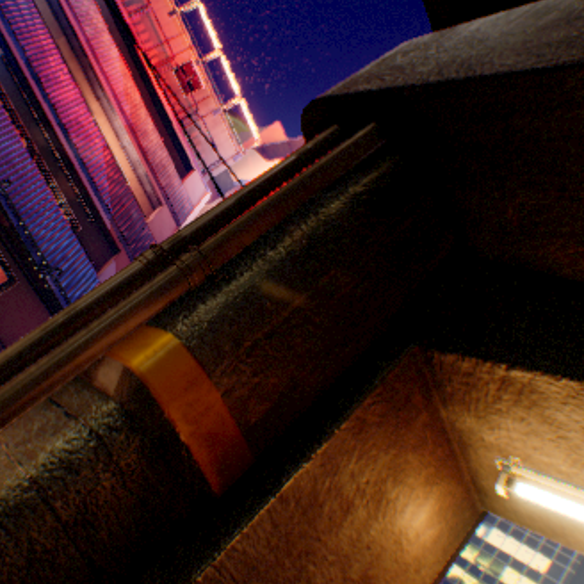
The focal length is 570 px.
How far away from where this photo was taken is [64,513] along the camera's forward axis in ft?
9.60

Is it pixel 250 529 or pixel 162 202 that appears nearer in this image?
pixel 250 529

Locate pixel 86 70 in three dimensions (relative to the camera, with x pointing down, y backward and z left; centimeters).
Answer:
(-817, -1925, 757)

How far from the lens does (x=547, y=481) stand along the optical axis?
3977 mm

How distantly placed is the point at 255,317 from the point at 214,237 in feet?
2.07

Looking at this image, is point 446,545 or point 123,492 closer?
point 123,492

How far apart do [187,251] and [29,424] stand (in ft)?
4.83

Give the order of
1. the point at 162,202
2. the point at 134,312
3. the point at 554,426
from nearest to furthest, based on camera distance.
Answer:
the point at 134,312, the point at 554,426, the point at 162,202

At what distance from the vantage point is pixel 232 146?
2641cm

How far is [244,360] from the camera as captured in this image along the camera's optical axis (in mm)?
3540

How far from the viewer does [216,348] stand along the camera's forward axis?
345 cm

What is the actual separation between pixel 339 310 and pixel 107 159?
52.7 ft

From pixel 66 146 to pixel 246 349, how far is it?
15.1 meters

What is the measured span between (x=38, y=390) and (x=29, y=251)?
40.3 feet

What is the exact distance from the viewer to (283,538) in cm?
341

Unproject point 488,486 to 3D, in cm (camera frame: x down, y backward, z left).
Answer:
(133, -450, -132)

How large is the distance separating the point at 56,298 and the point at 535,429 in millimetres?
13271

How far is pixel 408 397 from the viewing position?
4.05 m

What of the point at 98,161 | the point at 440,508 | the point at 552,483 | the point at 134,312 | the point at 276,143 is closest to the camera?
the point at 134,312

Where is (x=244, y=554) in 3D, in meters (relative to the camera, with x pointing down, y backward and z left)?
(1.39, -3.23, 0.29)

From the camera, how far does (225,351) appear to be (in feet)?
11.4

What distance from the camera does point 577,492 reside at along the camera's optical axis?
385cm

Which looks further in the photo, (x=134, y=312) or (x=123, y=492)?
(x=134, y=312)
